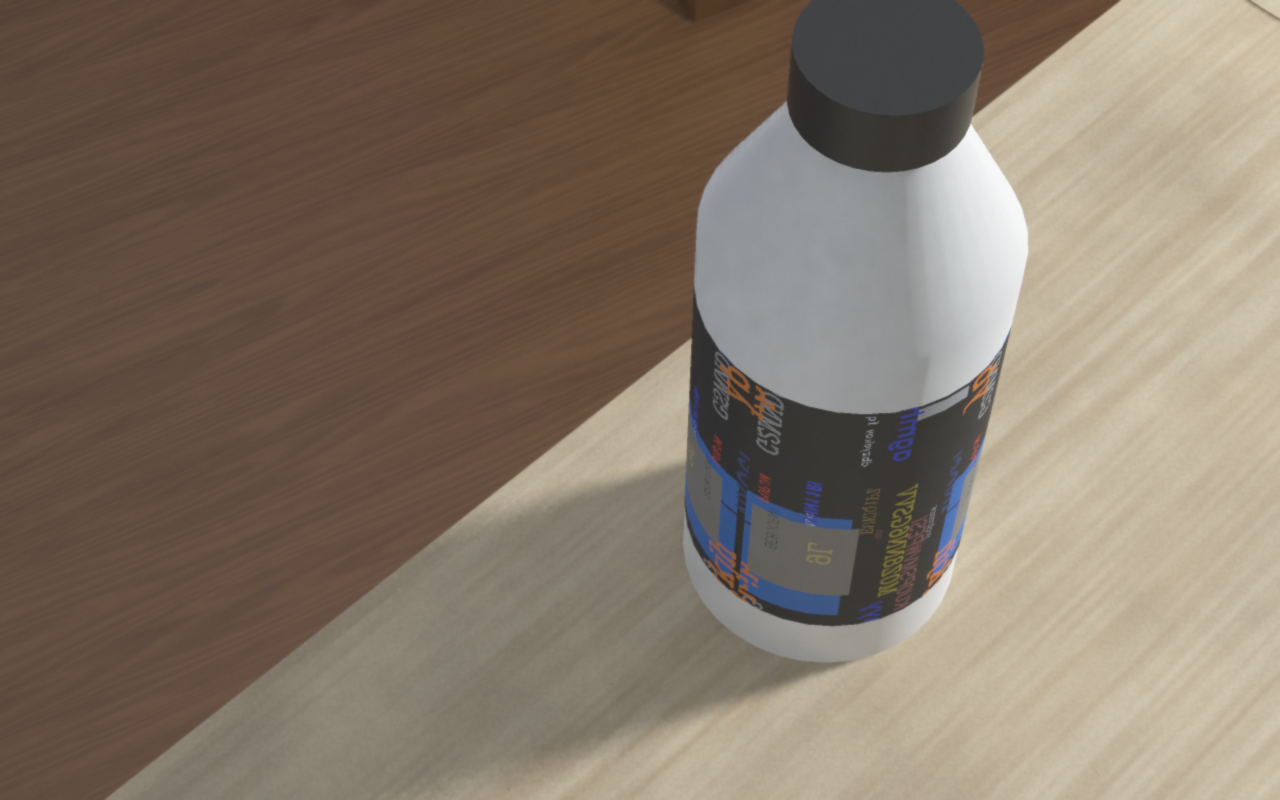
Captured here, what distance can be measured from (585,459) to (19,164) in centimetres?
181.8

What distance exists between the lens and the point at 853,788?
0.426 meters

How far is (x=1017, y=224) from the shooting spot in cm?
37.1

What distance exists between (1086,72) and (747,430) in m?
0.198

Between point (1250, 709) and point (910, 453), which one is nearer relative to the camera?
point (910, 453)

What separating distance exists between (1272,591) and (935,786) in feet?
0.283

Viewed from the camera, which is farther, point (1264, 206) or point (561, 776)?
point (1264, 206)

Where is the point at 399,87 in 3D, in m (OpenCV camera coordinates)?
(-0.247, -0.321, 2.231)

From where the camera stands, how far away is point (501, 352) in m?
2.034

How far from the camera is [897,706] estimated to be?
0.437m

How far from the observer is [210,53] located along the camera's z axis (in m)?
2.258

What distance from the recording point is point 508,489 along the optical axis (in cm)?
46.6

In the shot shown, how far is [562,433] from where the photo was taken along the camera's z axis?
1981 mm

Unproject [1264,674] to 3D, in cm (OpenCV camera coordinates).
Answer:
(12.7, 5.6, 44.1)

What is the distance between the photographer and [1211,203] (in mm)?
515

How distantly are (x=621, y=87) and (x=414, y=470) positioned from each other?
0.509 meters

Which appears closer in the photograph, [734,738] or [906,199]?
[906,199]
